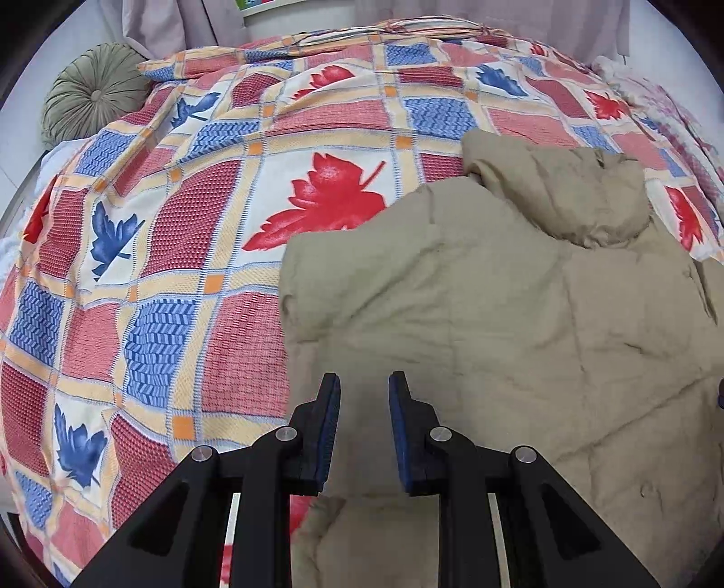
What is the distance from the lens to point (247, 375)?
18.0cm

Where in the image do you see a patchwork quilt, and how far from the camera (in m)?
(180,235), 0.243 m

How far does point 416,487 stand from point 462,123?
1.276ft

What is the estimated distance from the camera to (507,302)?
15.8 centimetres

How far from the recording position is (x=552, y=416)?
0.128 meters

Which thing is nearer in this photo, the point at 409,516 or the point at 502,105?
the point at 409,516

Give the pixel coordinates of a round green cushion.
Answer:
(94, 91)

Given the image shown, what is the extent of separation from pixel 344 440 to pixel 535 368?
117 mm

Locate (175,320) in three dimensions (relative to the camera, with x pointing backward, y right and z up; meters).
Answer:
(-0.199, -0.161, -0.009)

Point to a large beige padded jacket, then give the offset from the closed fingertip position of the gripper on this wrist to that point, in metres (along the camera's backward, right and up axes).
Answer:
(497,298), offset (-0.028, 0.083, 0.042)

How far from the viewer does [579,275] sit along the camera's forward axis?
167mm

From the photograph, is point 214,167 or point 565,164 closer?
point 565,164

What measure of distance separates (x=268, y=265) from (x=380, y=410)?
151 millimetres

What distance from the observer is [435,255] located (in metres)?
0.172

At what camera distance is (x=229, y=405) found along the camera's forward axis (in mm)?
172

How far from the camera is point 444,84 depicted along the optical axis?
11.48 inches

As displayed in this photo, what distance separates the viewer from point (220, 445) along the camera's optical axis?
0.162 metres

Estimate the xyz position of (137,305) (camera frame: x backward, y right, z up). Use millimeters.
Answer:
(-212, -227, 4)

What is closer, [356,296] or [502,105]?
[356,296]

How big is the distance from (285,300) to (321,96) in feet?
1.017
